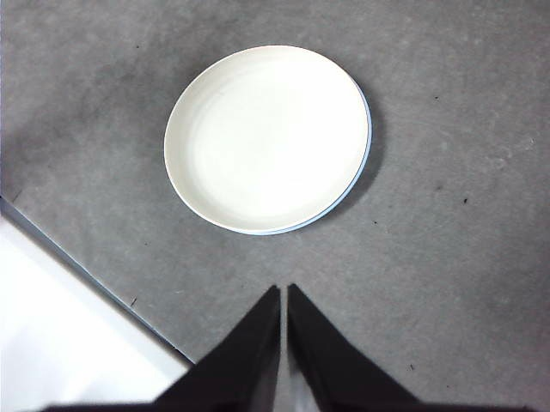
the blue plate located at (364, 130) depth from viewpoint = 0.365 m
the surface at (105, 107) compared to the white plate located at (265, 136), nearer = the white plate located at (265, 136)
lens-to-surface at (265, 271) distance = 0.370 m
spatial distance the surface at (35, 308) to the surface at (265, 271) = 0.258 m
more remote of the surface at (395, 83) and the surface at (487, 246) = the surface at (395, 83)
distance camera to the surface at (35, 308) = 0.417 m
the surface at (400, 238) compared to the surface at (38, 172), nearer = the surface at (400, 238)
